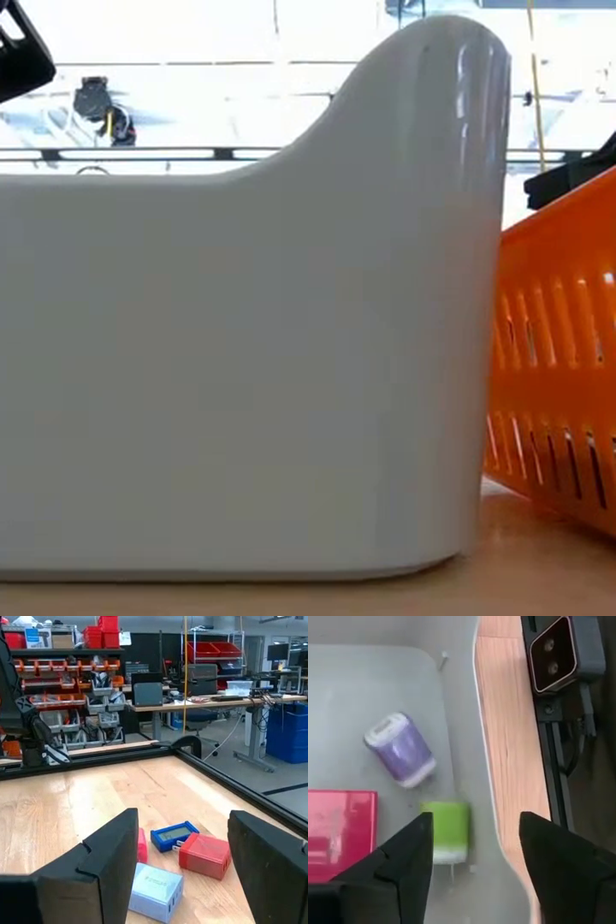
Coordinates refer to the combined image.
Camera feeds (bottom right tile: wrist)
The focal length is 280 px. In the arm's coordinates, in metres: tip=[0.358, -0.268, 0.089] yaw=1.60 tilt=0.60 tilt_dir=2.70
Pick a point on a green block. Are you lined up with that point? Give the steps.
Green block: pixel (447, 828)
Going straight down, the gripper lands at: (437, 822)
Gap right in the image ≈ 0.007 m
Gap up in the image ≈ -0.003 m
Image right, in the arm's axes = (cos(yaw), sin(yaw)) = (cos(1.60), sin(1.60)) = (-0.029, 1.000)
Image up, in the arm's axes = (-sin(yaw), cos(yaw)) = (-1.000, -0.029)
Move = gap right × image right + gap up × image up = 0.007 × (-0.029, 1.000) + (-0.003) × (-1.000, -0.029) = (0.003, 0.007) m
New position = tip + move = (0.358, -0.268) + (0.003, 0.007) = (0.361, -0.261) m
Distance to move = √(0.003² + 0.007²) = 0.008 m
Lined up (within 0.02 m)? 0.008 < 0.02, so yes
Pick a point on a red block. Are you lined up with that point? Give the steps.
Red block: pixel (333, 833)
Going straight down, the gripper lands at: (437, 822)
Gap right in the image ≈ -0.057 m
Gap up in the image ≈ -0.006 m
Image right, in the arm's axes = (cos(yaw), sin(yaw)) = (cos(1.60), sin(1.60)) = (-0.029, 1.000)
Image up, in the arm's axes = (-sin(yaw), cos(yaw)) = (-1.000, -0.029)
Move = gap right × image right + gap up × image up = -0.057 × (-0.029, 1.000) + (-0.006) × (-1.000, -0.029) = (0.008, -0.057) m
New position = tip + move = (0.358, -0.268) + (0.008, -0.057) = (0.366, -0.325) m
Distance to move = √(0.008² + (-0.057)²) = 0.058 m
Lined up (within 0.02 m)? 0.058 ≥ 0.02, so no
